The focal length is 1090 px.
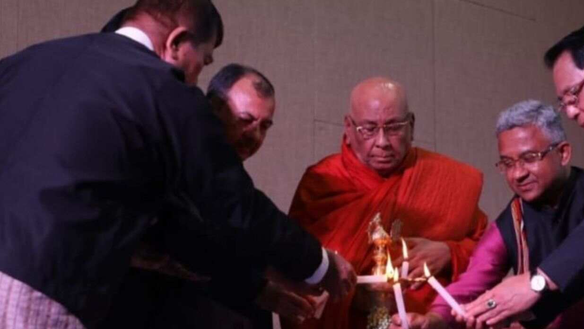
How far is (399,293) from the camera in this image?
8.86ft

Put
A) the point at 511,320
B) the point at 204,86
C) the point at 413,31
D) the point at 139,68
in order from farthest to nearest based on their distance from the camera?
1. the point at 413,31
2. the point at 204,86
3. the point at 511,320
4. the point at 139,68

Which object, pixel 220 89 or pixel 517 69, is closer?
pixel 220 89

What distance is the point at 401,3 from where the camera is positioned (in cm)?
459

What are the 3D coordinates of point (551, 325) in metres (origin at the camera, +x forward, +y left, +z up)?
(2.91, -0.70, -0.43)

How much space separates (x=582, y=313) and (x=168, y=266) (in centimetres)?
114

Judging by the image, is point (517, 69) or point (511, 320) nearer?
point (511, 320)

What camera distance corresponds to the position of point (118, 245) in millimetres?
2033

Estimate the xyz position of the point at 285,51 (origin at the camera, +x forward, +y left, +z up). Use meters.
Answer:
(4.18, 0.02, 0.43)

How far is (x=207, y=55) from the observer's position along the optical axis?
240 cm

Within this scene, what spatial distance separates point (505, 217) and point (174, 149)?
1327 mm

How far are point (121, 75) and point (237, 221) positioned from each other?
0.37m

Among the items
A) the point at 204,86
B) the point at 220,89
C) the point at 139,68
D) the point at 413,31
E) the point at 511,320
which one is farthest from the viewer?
the point at 413,31

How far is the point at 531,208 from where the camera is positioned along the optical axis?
10.1 feet

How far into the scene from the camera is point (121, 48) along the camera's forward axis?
219 cm

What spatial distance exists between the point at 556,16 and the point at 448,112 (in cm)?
91

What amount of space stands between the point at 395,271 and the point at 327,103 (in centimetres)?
162

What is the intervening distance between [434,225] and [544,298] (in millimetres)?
550

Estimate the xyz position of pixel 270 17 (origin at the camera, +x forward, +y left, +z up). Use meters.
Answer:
(4.17, 0.08, 0.56)

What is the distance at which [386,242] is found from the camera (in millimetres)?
2772

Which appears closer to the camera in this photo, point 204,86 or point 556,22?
point 204,86

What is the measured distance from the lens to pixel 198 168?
2.13m

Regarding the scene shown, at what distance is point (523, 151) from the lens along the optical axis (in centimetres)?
302
